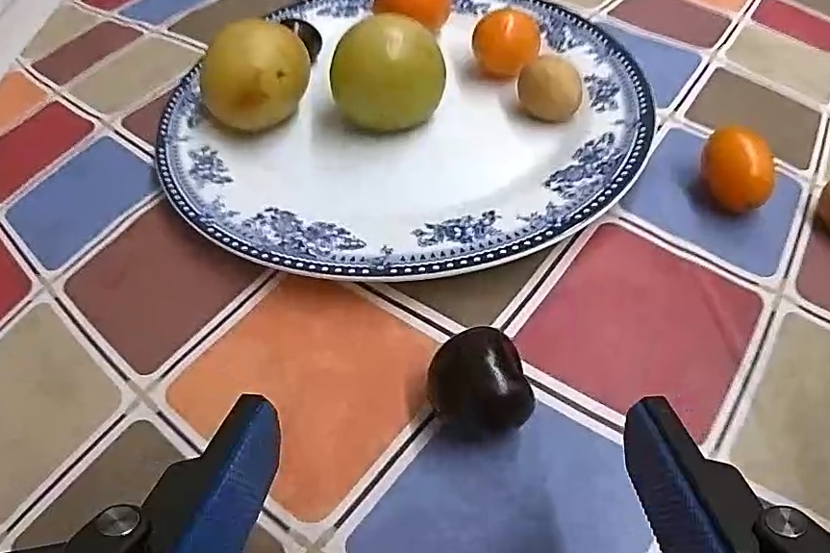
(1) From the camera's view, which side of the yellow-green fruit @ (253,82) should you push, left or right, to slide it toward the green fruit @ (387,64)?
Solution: left
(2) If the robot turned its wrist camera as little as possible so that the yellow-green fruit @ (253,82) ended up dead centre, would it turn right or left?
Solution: left
